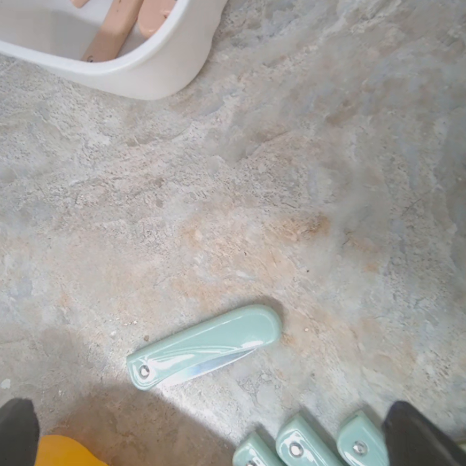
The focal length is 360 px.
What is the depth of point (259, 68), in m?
0.23
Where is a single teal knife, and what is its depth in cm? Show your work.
Location: (201, 347)
Edge pixels: (129, 378), (279, 317)
Span in pixels = √((279 − 129)² + (378 − 317)²) = 162 px
Real span ≈ 10.2 cm
Depth = focal length × real span ÷ span in pixels = 360 × 10.2 ÷ 162 = 22.7 cm
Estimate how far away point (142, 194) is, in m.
0.25
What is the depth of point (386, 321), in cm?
19.2
